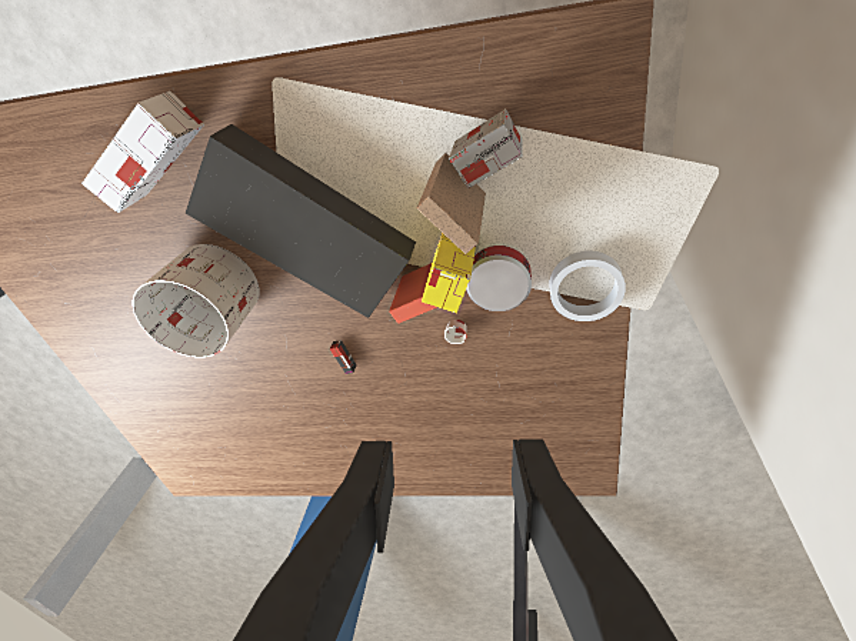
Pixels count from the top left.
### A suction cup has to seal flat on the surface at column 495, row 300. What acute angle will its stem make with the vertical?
0 deg

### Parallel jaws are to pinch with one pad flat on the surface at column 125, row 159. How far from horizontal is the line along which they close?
90 deg

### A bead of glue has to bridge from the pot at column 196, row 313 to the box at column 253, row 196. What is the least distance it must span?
5.8cm

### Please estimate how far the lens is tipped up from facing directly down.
37 deg

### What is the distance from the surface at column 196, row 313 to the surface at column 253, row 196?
25.3cm

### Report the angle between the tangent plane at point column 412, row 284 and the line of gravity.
0 deg

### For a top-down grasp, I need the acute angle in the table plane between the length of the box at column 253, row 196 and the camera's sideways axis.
32 deg

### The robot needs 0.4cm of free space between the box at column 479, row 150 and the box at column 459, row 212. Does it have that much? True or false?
true

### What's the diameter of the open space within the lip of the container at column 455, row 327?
3.0cm

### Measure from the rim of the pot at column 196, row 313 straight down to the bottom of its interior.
9.4cm

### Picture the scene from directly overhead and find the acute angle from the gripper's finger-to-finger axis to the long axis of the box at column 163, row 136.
40 deg

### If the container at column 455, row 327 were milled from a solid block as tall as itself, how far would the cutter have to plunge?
1.6cm

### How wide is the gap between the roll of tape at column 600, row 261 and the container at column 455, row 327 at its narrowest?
13.1cm

